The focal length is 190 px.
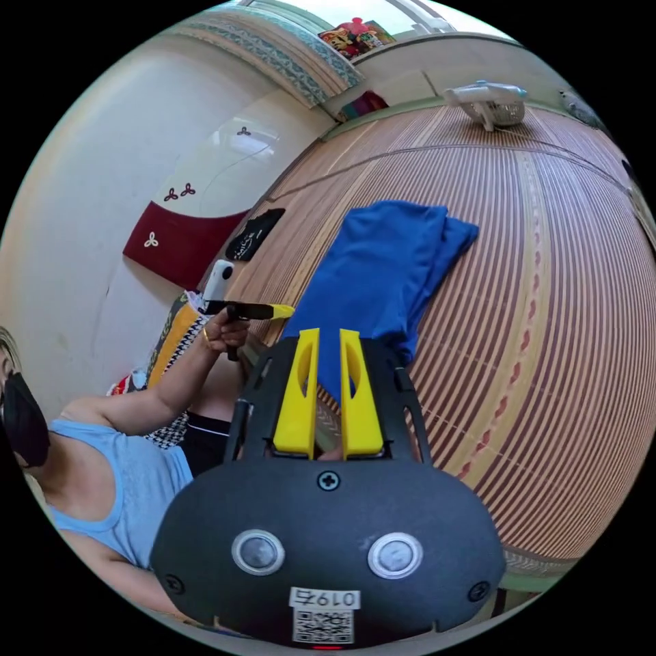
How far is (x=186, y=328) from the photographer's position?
0.835m

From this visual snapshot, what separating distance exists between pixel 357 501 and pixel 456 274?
0.340 meters

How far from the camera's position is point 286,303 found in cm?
52.4

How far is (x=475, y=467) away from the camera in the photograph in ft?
0.529

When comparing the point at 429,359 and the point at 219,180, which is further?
the point at 219,180

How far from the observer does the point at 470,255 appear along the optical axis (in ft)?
0.849

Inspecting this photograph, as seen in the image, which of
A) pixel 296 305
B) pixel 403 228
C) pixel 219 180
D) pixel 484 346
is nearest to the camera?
pixel 484 346

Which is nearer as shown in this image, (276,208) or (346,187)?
(346,187)

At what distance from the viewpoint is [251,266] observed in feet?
2.818

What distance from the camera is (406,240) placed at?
0.287 m

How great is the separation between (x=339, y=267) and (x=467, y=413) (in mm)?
343

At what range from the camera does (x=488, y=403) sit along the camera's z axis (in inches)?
7.22

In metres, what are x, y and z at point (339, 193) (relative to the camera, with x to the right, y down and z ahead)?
(0.036, -0.527, 0.599)

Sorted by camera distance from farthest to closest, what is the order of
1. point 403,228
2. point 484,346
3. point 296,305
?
point 296,305 → point 403,228 → point 484,346

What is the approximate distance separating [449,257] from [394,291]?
0.107m

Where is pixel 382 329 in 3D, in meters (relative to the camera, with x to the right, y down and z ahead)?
(0.073, -0.009, 0.258)

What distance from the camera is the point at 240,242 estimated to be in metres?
1.108

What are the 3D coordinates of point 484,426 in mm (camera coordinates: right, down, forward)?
(192, 112, 176)

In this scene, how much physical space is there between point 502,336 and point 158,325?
74.93 inches

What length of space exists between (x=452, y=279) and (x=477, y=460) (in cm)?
27.2

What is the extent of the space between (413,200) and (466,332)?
35.2 cm

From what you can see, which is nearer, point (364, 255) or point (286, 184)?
point (364, 255)

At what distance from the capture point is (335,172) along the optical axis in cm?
72.7
